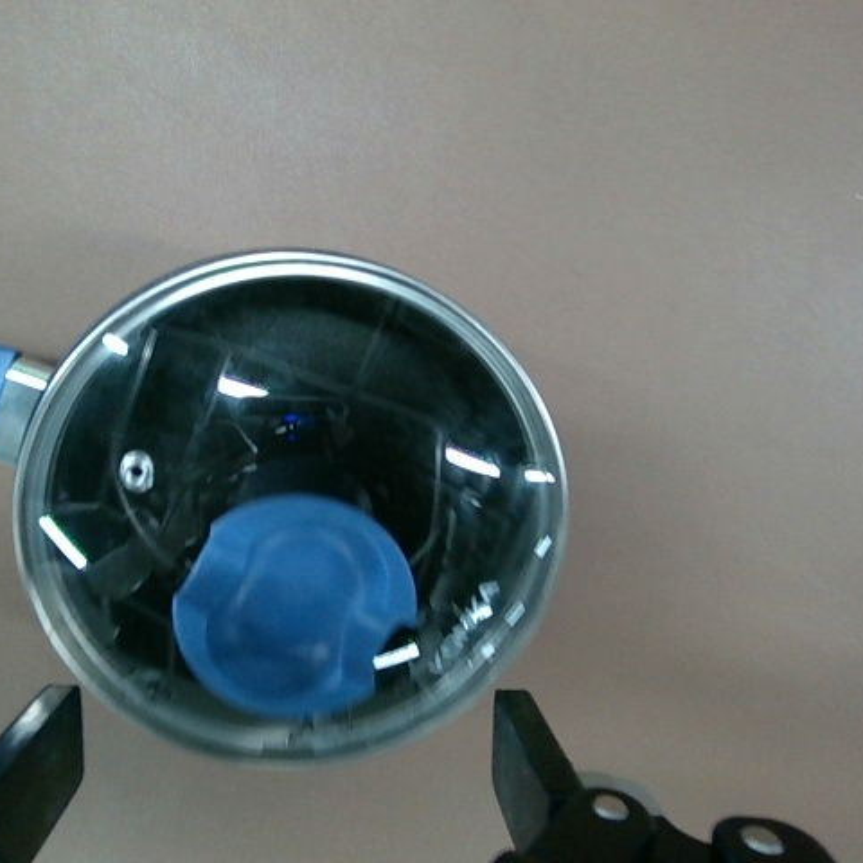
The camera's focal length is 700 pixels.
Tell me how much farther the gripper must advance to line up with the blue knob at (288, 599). Approximately 1.0cm
